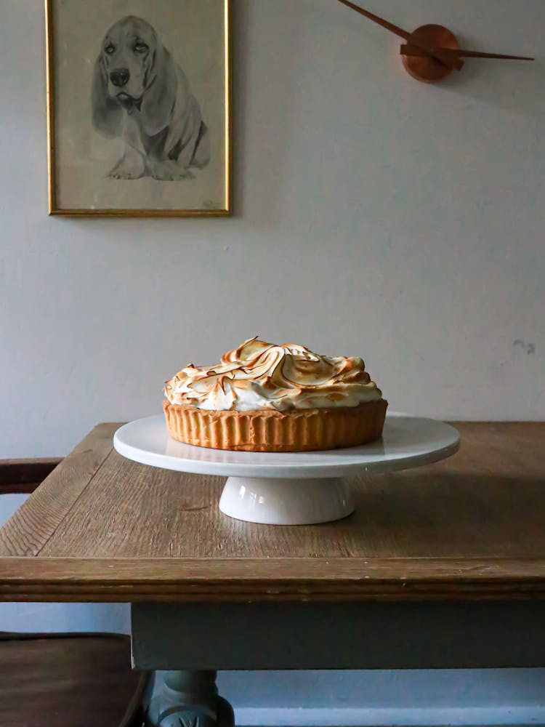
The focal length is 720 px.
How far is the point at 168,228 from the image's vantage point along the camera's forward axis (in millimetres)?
1423

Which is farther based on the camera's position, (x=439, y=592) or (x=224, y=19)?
(x=224, y=19)

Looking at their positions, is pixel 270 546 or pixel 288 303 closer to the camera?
pixel 270 546

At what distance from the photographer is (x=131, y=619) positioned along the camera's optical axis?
0.67m

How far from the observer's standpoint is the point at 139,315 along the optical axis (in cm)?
144

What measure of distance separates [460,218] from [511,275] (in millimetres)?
155

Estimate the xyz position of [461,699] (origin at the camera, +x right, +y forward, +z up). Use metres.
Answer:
(0.39, 1.49, -0.69)

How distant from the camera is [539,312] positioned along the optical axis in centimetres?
146

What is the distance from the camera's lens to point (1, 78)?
4.58 ft

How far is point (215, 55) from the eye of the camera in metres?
1.39

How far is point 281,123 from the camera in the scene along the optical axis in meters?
1.41

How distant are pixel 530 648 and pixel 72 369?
1.04 meters

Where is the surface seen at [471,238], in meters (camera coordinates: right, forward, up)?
(0.40, 1.44, 0.25)

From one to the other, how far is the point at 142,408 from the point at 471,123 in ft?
2.86

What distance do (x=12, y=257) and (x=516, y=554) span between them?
1111 mm

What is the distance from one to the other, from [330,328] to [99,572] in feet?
2.83

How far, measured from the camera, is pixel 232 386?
82 cm

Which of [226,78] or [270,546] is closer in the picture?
[270,546]

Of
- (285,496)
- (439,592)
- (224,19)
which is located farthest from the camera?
(224,19)

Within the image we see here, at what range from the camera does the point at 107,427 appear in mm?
1389

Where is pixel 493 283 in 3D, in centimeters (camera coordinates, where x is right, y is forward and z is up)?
(45, 145, 16)

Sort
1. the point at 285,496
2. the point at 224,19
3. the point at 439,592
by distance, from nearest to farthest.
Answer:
the point at 439,592
the point at 285,496
the point at 224,19

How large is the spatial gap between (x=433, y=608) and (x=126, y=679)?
1.71 ft
